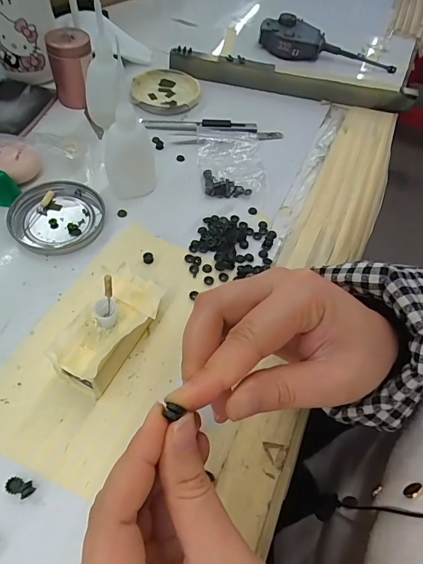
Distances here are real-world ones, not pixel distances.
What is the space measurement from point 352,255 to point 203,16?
0.73 metres

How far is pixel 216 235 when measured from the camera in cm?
32.2

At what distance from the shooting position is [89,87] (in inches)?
14.62

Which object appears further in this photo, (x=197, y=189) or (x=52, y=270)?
(x=197, y=189)

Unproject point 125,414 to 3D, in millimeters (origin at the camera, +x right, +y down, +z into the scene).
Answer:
(-57, 86, 238)

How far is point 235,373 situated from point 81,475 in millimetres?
132

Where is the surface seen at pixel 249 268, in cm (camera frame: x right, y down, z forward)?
(3.1, -1.1, 31.2)

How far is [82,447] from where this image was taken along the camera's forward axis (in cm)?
22.5

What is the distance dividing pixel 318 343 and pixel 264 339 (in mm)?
34

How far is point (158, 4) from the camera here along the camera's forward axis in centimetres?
62.9

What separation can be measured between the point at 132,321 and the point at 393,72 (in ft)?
1.72

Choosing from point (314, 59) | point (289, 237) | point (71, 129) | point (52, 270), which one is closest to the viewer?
point (52, 270)

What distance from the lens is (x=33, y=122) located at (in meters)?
0.39

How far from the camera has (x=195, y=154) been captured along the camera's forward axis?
1.275 ft

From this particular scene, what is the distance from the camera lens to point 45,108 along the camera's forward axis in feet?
1.33

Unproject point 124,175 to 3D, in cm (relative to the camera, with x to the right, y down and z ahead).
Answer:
(-7.8, -9.5, 33.0)

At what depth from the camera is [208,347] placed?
0.17 m

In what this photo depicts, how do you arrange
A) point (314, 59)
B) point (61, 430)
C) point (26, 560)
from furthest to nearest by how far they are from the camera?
point (314, 59), point (61, 430), point (26, 560)

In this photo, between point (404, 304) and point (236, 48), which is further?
point (236, 48)

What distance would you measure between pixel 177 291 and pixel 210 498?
0.563ft

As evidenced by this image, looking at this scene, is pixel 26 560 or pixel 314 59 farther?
pixel 314 59

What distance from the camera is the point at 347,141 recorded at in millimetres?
420

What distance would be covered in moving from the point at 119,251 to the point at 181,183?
10.1 centimetres
